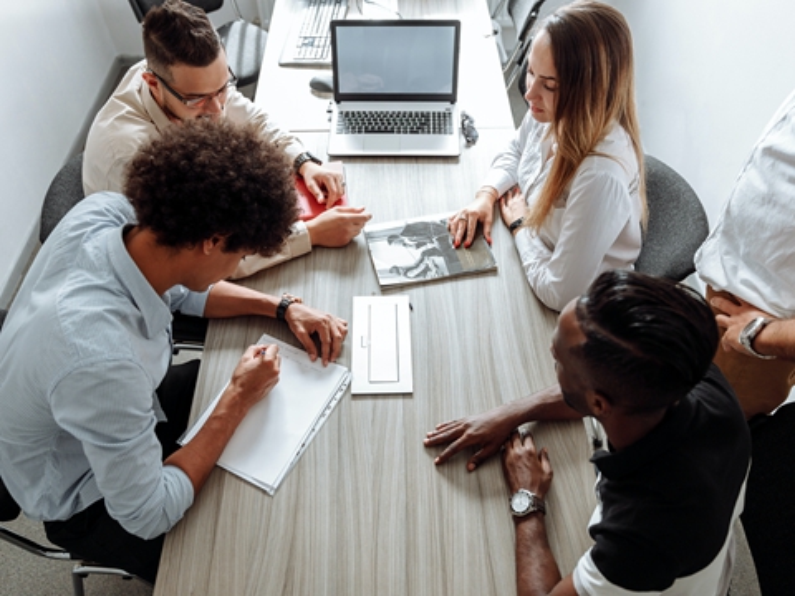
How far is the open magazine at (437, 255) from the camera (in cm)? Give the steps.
Endpoints: (370, 258), (485, 241)
True size ≈ 31.6 cm
Size in the image = sqrt((485 - 370)^2 + (258 - 241)^2) = 116 px
Focal length ≈ 610 px
Distance from the camera = focal length * true size / size in the image = 610 * 31.6 / 116 = 166.2 cm
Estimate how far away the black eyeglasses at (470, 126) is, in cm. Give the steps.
Endpoints: (462, 111), (473, 145)
True size ≈ 11.7 cm
Size in the image = sqrt((473 - 462)^2 + (145 - 111)^2) = 36 px
Distance from the camera = focal length * true size / size in the image = 610 * 11.7 / 36 = 198.2 cm
